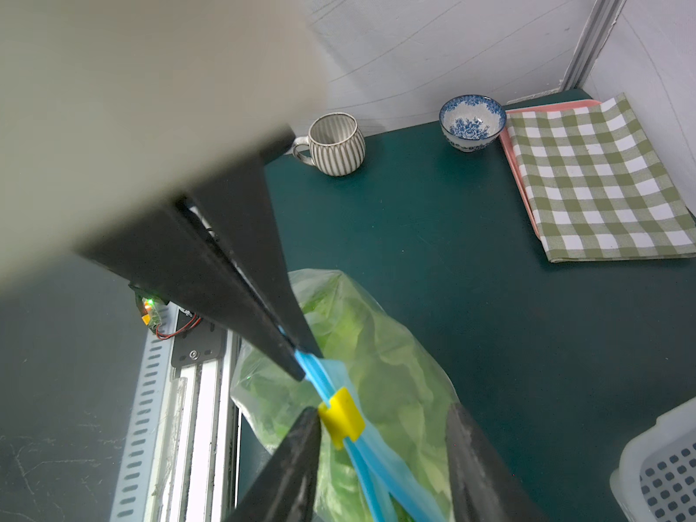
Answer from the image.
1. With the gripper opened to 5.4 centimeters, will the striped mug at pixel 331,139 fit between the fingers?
No.
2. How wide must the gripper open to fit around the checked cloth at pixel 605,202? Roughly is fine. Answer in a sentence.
Side to side, the width of the checked cloth at pixel 605,202 is about 24 centimeters.
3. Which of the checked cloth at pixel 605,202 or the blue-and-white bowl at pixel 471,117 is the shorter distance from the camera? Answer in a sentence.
Out of the checked cloth at pixel 605,202 and the blue-and-white bowl at pixel 471,117, closest to the camera is the checked cloth.
